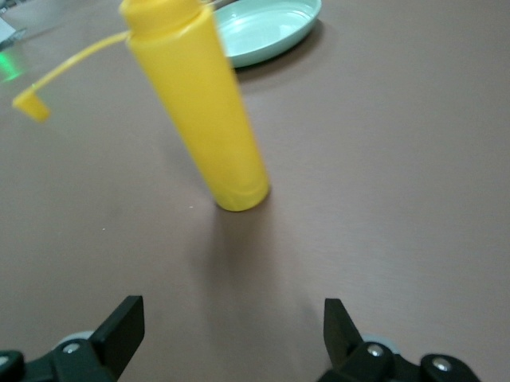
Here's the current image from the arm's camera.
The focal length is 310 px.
In the gripper's forward direction, the gap from the tips to the green plate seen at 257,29 measures 31.1 cm.
Using the gripper's own axes, the move from the fingertips to the bottle seen at 174,43 is 2.6 cm to the left, 12.8 cm up and 1.2 cm back.
For the fingers to line up with the green plate, the hand should shift 1.5 cm to the right.
